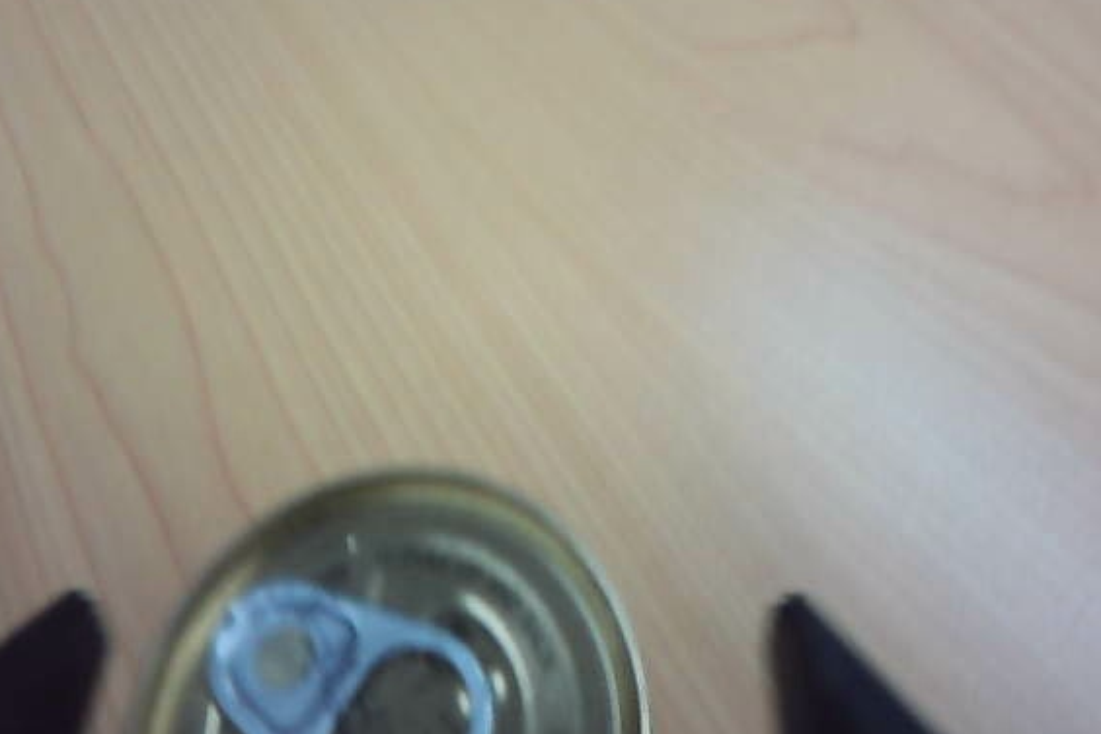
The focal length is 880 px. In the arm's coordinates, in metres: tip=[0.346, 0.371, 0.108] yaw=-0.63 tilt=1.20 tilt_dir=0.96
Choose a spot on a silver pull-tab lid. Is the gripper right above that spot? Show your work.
Silver pull-tab lid: at (406, 637)
Going straight down, the gripper lands at: (474, 712)
Error right in the picture ≈ -0.011 m
Error up in the picture ≈ 0.010 m
Picture right, in the arm's axes = (cos(yaw), sin(yaw)) = (cos(-0.63), sin(-0.63)) = (0.808, -0.589)
Picture up, in the arm's axes = (-sin(yaw), cos(yaw)) = (0.589, 0.808)
Move = error right × picture right + error up × picture up = -0.011 × (0.808, -0.589) + 0.010 × (0.589, 0.808) = (-0.003, 0.015) m
New position = tip + move = (0.346, 0.371) + (-0.003, 0.015) = (0.343, 0.386) m
Distance to move = √((-0.003)² + 0.015²) = 0.015 m
Lined up (within 0.02 m)? 0.015 < 0.02, so yes
